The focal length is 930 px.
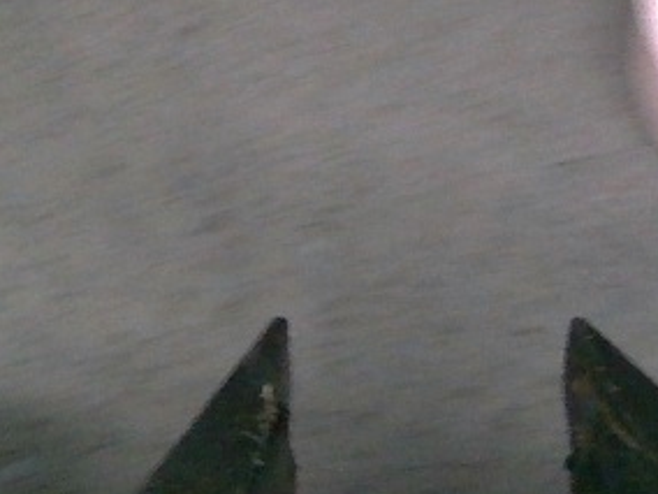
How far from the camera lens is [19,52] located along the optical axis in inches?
11.62

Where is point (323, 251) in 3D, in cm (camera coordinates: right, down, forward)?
(-0.2, 0.1, 27.0)

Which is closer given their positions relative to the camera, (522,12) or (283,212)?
(283,212)

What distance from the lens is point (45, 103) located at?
11.36 inches

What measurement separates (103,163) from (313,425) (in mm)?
101

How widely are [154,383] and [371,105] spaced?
105mm

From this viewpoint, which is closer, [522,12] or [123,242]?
[123,242]

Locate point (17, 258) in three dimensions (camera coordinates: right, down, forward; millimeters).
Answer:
(-91, 3, 271)

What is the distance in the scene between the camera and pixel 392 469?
24.9cm

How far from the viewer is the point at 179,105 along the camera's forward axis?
11.31 inches

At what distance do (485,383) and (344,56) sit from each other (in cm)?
11.1

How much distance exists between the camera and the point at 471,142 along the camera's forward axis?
281mm

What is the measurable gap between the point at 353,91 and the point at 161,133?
61 millimetres

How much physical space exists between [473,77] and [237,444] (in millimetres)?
225

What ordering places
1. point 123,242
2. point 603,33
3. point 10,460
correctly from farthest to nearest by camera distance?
point 603,33, point 123,242, point 10,460

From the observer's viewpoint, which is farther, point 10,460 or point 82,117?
point 82,117

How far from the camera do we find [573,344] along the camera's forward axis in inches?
3.93

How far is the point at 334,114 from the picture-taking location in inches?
11.24

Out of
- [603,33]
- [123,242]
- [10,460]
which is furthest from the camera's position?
[603,33]

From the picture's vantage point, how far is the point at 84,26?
29.8 centimetres

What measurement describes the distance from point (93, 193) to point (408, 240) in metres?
0.095

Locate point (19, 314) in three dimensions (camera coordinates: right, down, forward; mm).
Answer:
(-88, 18, 265)

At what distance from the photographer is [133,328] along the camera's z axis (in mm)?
263
